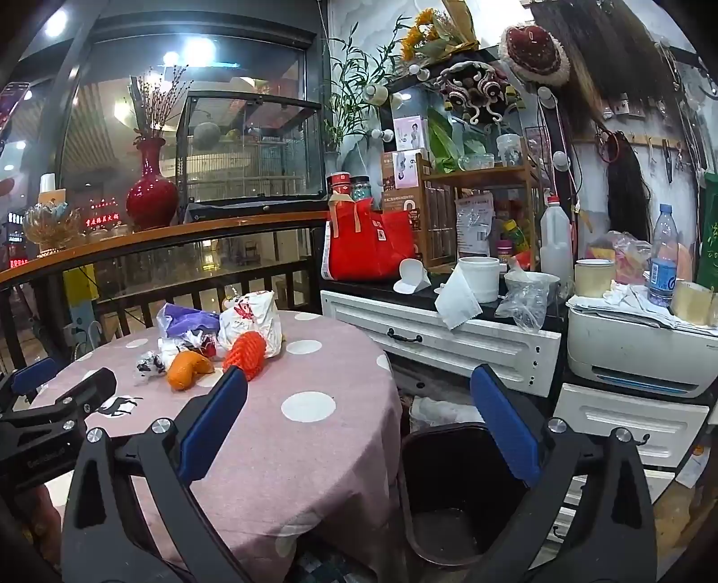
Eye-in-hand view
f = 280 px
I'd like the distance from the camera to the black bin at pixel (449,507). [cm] Roughly 52.6 centimeters from the viewpoint.
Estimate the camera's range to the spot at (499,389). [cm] Approximately 8.6 centimeters.
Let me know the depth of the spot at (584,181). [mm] The depth is 587 millimeters.
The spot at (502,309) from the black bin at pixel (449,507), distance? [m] The distance is about 0.528 meters.
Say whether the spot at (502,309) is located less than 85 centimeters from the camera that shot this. yep
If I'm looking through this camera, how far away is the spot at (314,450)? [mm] 254 millimeters or so.
